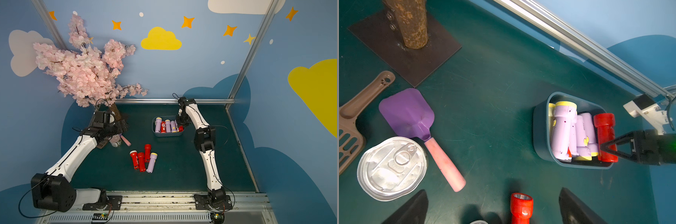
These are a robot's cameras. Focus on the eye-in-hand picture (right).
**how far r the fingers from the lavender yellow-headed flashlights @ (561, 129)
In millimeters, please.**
249mm.

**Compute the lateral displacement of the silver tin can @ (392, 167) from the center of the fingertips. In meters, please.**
Left: 0.135m.

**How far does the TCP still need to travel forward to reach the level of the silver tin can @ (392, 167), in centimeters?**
6.5cm.

